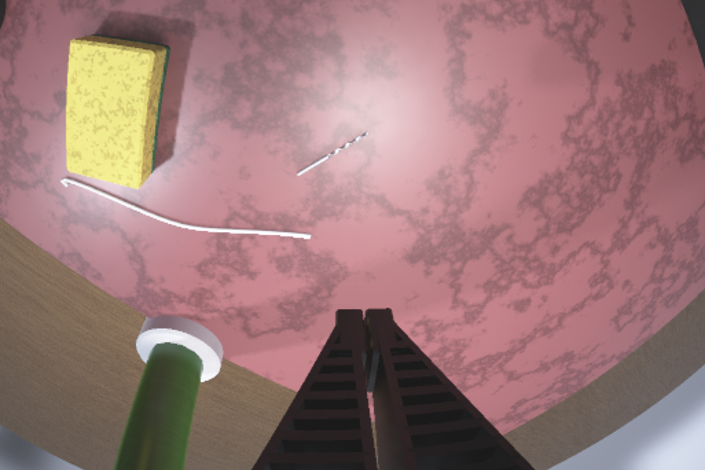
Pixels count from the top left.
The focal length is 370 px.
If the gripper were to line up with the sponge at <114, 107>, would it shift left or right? left
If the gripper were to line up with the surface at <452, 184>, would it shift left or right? right
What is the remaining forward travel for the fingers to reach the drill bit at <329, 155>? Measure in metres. about 0.149 metres
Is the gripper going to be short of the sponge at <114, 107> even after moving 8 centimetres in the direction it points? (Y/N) Y
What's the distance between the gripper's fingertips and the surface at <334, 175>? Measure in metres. about 0.153 metres
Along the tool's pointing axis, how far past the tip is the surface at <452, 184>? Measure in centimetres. about 15.3 centimetres
